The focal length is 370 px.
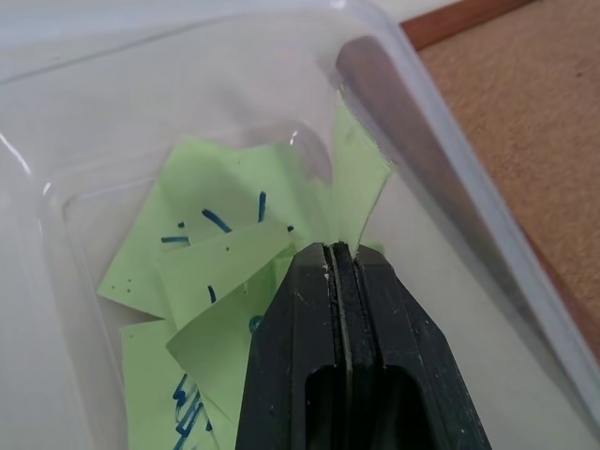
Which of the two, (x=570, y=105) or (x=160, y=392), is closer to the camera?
(x=160, y=392)

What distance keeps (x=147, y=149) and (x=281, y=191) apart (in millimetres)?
56

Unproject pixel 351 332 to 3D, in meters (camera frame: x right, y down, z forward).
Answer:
(0.009, 0.018, 0.064)

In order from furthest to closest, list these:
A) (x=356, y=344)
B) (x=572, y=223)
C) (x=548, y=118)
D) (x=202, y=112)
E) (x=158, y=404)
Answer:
(x=548, y=118) > (x=572, y=223) > (x=202, y=112) > (x=158, y=404) > (x=356, y=344)

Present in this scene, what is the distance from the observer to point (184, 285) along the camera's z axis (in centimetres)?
12.3

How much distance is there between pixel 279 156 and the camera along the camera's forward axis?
0.15 metres

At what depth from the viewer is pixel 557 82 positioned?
220 millimetres

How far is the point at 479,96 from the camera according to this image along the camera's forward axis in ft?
0.64

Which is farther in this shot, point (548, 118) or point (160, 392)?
point (548, 118)

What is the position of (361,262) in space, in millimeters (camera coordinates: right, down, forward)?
(13, 8, 79)

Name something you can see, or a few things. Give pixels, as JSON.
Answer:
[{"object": "green note", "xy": [358, 183]}]

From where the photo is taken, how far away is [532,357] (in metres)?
0.16

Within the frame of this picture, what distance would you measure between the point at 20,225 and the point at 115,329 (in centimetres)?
5.0

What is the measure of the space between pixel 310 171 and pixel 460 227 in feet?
0.24

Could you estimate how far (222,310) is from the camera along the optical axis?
0.12 m

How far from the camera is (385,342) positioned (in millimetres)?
61

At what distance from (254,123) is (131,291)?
85mm

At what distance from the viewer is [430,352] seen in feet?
0.20
